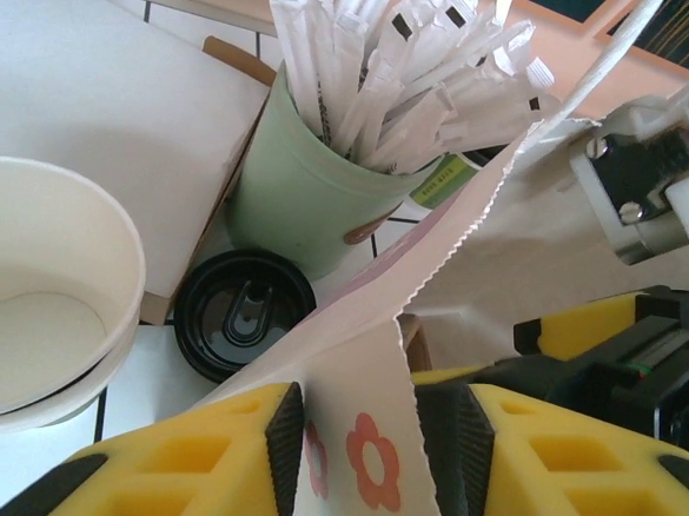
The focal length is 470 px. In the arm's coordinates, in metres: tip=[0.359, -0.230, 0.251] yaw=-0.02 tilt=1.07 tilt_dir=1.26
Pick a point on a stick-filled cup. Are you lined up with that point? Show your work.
Stick-filled cup: pixel (312, 192)
Spot straight below the gripper: (204, 468)
Gap right in the image ~ 0.021 m
Gap up in the image ~ 0.138 m
Image right, in the arm's axes = (cos(yaw), sin(yaw)) = (cos(-0.02), sin(-0.02)) = (1.000, -0.020)
Image up, in the arm's axes = (-sin(yaw), cos(yaw)) = (0.020, 1.000)
Move = gap right * image right + gap up * image up = 0.021 * (1.000, -0.020) + 0.138 * (0.020, 1.000) = (0.024, 0.138) m
Target = tip + move = (0.359, -0.230) + (0.024, 0.138) = (0.383, -0.092) m
Length of the move = sqrt(0.024**2 + 0.138**2) = 0.140 m
Lined up (within 0.02 m)? 0.140 >= 0.02, so no
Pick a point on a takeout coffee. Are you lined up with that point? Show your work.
Takeout coffee: pixel (245, 310)
Spot straight below the gripper: (204, 468)
Gap right in the image ~ 0.013 m
Gap up in the image ~ 0.099 m
Image right, in the arm's axes = (cos(yaw), sin(yaw)) = (cos(-0.02), sin(-0.02)) = (1.000, -0.020)
Image up, in the arm's axes = (-sin(yaw), cos(yaw)) = (0.020, 1.000)
Move = gap right * image right + gap up * image up = 0.013 * (1.000, -0.020) + 0.099 * (0.020, 1.000) = (0.015, 0.099) m
Target = tip + move = (0.359, -0.230) + (0.015, 0.099) = (0.374, -0.131) m
Length of the move = sqrt(0.015**2 + 0.099**2) = 0.100 m
Lined up (within 0.02 m)? 0.100 >= 0.02, so no
